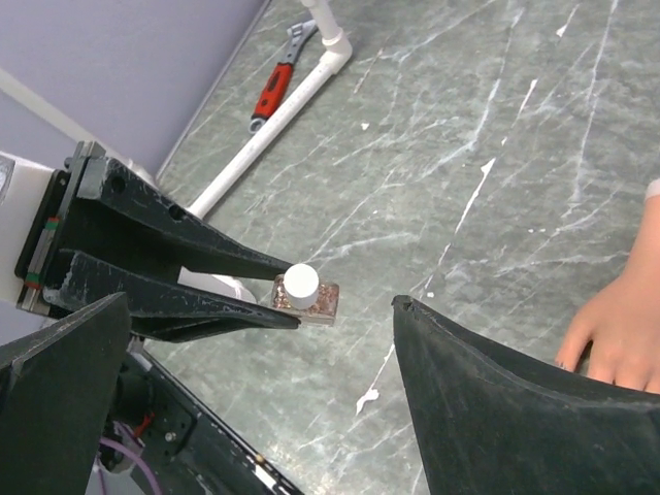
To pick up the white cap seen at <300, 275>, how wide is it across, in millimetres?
~16 millimetres
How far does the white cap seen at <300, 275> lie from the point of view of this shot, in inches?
~8.2 inches
